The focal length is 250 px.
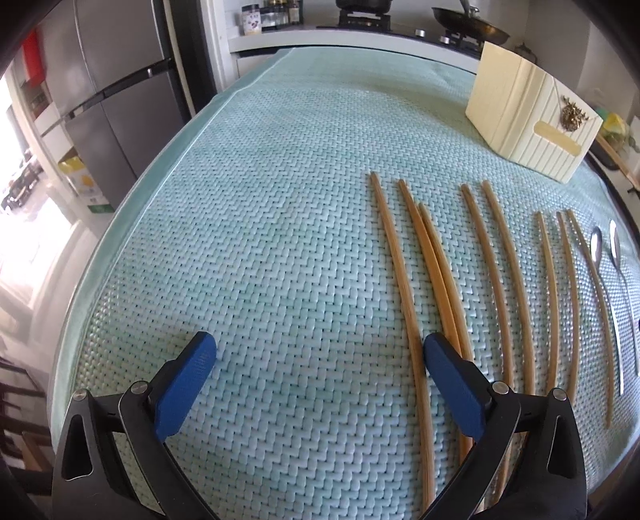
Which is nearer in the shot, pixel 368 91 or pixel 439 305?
pixel 439 305

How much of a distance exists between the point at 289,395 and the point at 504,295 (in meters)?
0.137

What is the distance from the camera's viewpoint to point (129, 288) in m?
0.125

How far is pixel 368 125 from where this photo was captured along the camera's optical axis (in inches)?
8.62

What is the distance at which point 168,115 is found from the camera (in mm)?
630

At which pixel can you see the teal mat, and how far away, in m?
[256,224], 0.152 m

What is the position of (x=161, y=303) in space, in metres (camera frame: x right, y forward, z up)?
(-0.091, 0.122, -0.022)

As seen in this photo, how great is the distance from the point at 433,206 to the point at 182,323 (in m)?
0.177

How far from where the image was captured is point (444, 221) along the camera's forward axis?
0.499 feet

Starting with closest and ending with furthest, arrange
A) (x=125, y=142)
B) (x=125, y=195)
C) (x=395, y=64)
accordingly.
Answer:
1. (x=395, y=64)
2. (x=125, y=142)
3. (x=125, y=195)

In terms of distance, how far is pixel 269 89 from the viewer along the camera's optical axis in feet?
0.928

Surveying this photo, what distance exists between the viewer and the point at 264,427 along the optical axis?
0.091 meters

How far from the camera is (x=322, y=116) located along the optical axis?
23.0 centimetres

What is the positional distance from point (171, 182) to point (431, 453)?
10.21 inches

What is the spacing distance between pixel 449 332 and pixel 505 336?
1.58 inches

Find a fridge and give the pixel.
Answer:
[108, 92]

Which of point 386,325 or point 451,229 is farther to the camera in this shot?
point 451,229

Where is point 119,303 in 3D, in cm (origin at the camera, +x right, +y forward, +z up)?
(-12.7, 11.9, -2.5)

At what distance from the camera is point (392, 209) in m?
0.157
